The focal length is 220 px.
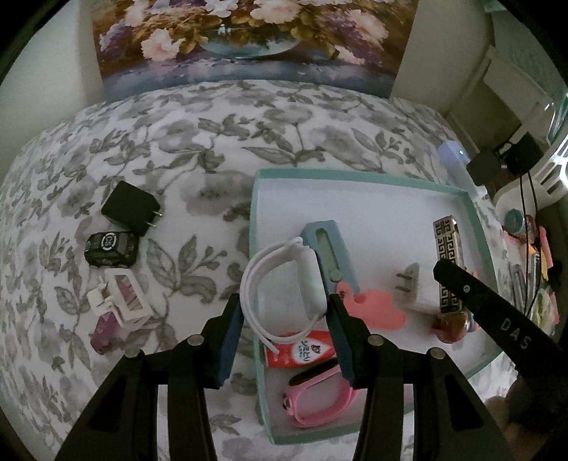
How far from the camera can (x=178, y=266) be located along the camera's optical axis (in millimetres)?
178

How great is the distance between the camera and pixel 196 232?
0.626 ft

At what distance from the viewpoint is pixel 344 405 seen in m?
0.133

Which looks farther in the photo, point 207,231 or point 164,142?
point 164,142

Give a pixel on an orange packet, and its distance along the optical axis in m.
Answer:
[302, 351], 0.141 m

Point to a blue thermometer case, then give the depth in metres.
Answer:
(328, 248), 0.178 metres

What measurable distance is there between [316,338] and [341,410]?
0.069 m

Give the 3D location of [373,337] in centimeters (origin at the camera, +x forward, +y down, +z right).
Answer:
(7.6, 3.8, 3.6)

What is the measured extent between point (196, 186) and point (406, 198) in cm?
23.9

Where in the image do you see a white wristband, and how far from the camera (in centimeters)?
(280, 284), 17.8 centimeters

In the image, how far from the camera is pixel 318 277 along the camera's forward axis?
0.352 feet

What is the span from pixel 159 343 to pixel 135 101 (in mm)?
408

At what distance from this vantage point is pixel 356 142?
0.850 feet

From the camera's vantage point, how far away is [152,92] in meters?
0.282

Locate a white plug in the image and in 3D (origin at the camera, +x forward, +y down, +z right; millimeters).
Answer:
(414, 287), at (166, 39, 116)

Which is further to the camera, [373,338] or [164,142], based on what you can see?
[164,142]

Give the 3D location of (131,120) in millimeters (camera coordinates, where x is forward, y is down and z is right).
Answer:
(248, -200, -247)

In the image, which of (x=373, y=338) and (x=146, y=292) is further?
(x=146, y=292)

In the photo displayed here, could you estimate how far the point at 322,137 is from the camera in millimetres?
254

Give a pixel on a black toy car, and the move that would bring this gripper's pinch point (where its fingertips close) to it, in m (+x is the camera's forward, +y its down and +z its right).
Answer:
[112, 248], offset (0.019, -0.030, -0.150)

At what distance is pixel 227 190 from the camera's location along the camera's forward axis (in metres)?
0.209

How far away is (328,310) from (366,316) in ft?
0.216

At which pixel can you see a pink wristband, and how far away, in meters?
(320, 404), 0.142 meters
